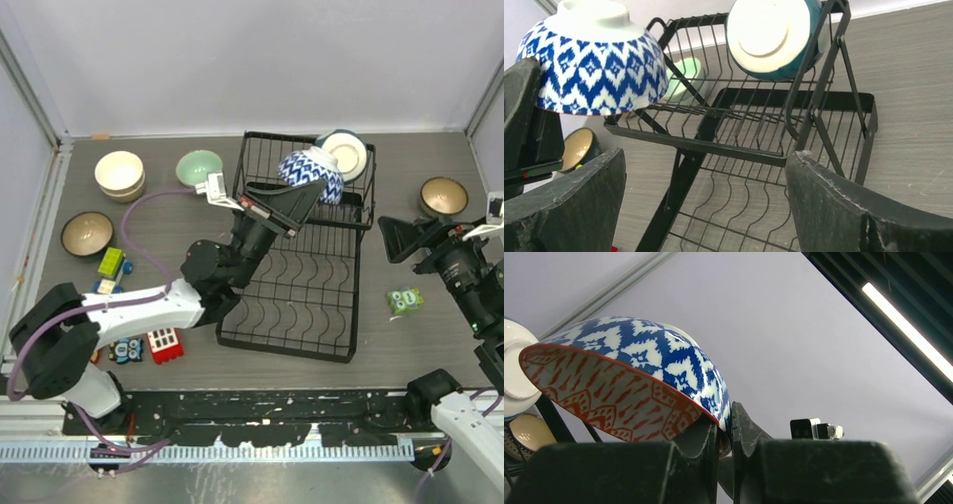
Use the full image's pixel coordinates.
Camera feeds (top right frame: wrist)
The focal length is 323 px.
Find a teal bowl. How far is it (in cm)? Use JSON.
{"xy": [771, 29], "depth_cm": 31.7}
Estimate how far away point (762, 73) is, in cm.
34.2
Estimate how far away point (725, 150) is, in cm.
30.5
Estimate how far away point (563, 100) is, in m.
0.199
